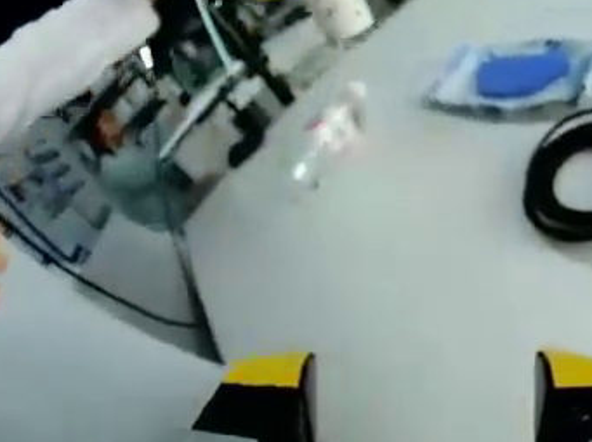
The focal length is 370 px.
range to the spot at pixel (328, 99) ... 0.634 m.
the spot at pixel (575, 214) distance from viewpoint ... 0.165 m.
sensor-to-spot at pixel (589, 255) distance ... 0.157 m.
